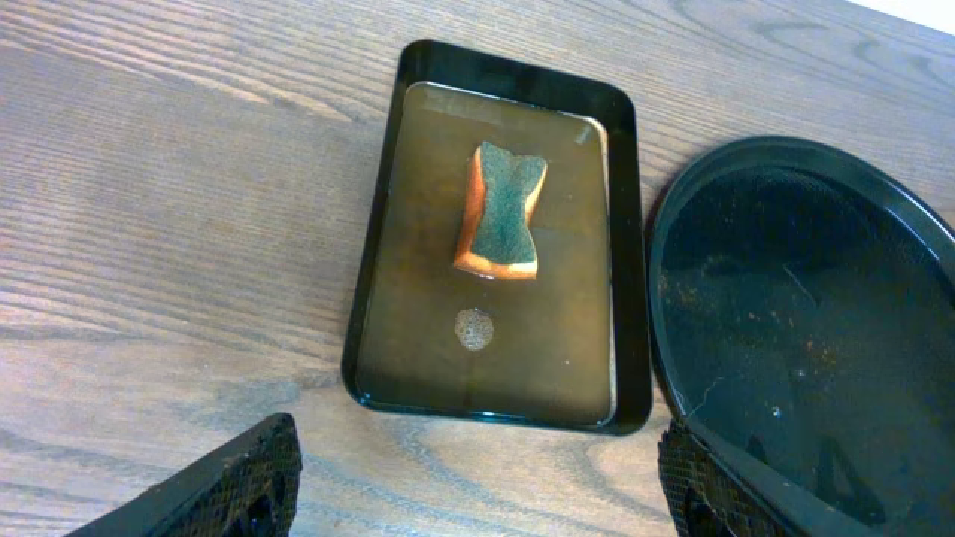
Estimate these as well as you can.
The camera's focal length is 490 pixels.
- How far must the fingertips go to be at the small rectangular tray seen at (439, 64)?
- 0.338 m
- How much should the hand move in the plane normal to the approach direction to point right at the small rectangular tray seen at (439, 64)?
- 0.033 m to the left, 0.050 m up
